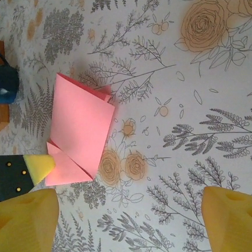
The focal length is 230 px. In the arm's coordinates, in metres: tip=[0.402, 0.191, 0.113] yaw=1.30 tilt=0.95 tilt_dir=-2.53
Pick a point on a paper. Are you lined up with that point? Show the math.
Paper: pixel (82, 127)
Spot straight below the gripper: (231, 170)
Offset right in the picture ≈ -0.166 m
Offset up in the picture ≈ 0.037 m
Picture right, in the arm's axes = (cos(yaw), sin(yaw)) = (cos(1.30), sin(1.30)) = (0.267, 0.964)
Picture up, in the arm's axes = (-sin(yaw), cos(yaw)) = (-0.964, 0.267)
Move = offset right × picture right + offset up × picture up = -0.166 × (0.267, 0.964) + 0.037 × (-0.964, 0.267) = (-0.080, -0.150) m
Target = tip + move = (0.402, 0.191) + (-0.080, -0.150) = (0.322, 0.041) m
Length of the move = √((-0.080)² + (-0.150)²) = 0.170 m
Lined up (within 0.02 m)? 0.170 ≥ 0.02, so no
